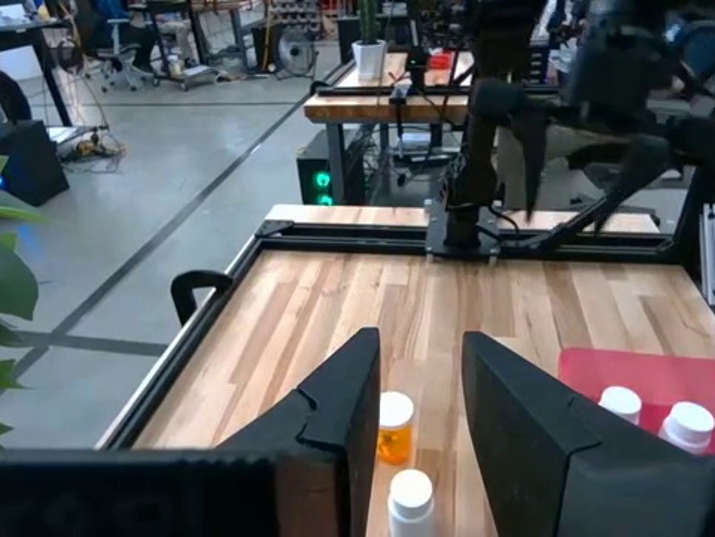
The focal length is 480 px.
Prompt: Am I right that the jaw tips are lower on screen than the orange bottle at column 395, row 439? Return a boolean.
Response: False.

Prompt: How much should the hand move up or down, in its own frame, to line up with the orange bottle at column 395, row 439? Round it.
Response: Move 0.27m down.

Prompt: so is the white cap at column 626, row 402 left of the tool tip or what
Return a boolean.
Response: False

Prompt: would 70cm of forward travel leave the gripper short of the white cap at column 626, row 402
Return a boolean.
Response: False

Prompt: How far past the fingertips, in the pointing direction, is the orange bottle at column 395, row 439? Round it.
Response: The orange bottle at column 395, row 439 is 0.30m ahead.

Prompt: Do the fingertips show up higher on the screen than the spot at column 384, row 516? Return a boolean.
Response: True.

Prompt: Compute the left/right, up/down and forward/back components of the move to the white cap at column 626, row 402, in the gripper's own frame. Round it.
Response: It's 0.23m right, 0.23m down and 0.31m forward.

